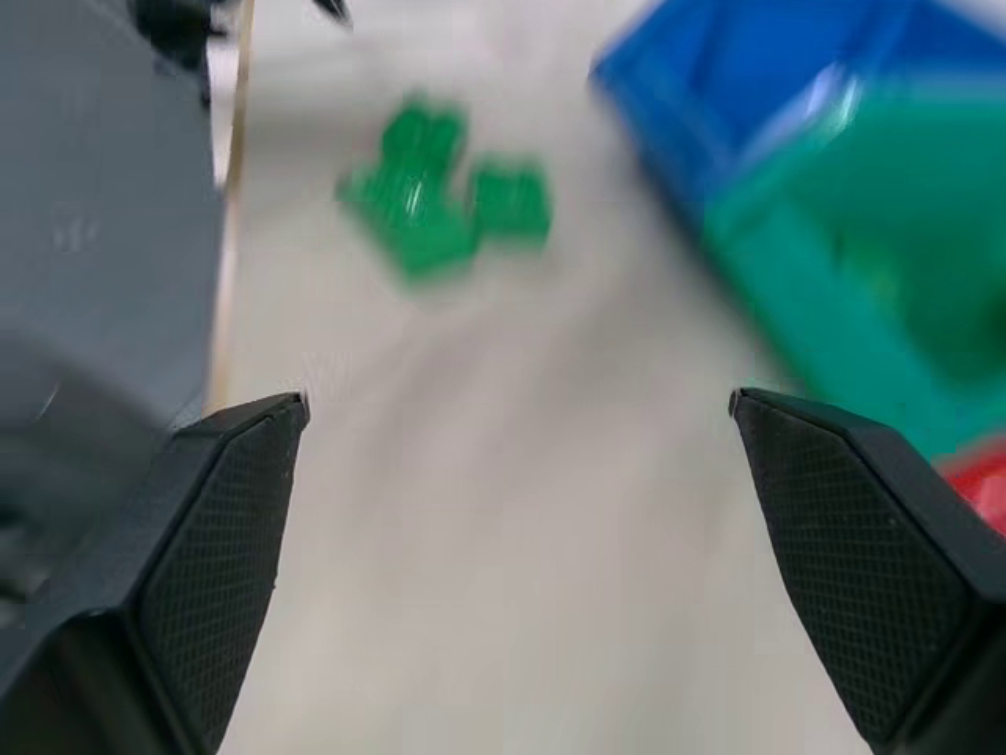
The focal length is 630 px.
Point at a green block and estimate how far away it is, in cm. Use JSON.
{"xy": [508, 192], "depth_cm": 25.2}
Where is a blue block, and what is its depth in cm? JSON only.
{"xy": [714, 82], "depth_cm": 31.6}
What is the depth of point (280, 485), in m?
0.09
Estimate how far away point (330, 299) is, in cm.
23.0
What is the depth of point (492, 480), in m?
0.19
